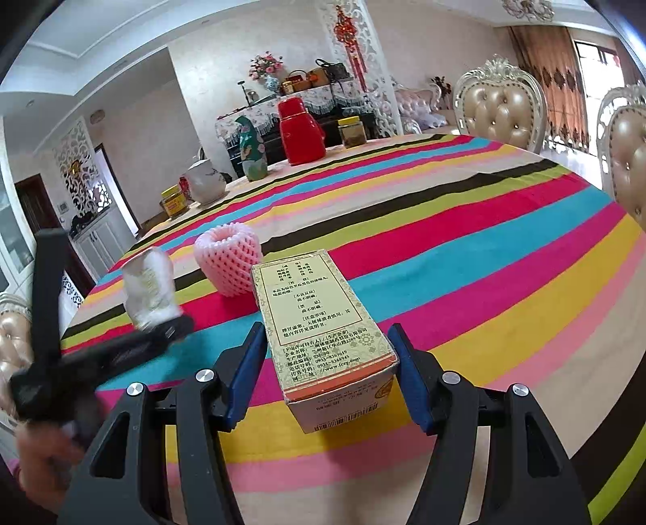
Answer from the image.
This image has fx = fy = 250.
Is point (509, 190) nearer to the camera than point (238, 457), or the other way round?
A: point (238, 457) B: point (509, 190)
A
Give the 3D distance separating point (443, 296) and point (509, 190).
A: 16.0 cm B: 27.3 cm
B
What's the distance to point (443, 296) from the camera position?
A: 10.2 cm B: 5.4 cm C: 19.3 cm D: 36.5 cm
C
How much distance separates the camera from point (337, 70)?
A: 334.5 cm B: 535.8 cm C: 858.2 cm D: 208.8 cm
D
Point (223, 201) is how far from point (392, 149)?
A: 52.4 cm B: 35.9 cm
A
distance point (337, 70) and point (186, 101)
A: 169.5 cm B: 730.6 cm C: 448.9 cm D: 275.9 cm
A
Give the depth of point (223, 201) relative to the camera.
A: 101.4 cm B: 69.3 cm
B
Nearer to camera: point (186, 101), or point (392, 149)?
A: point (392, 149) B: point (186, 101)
A
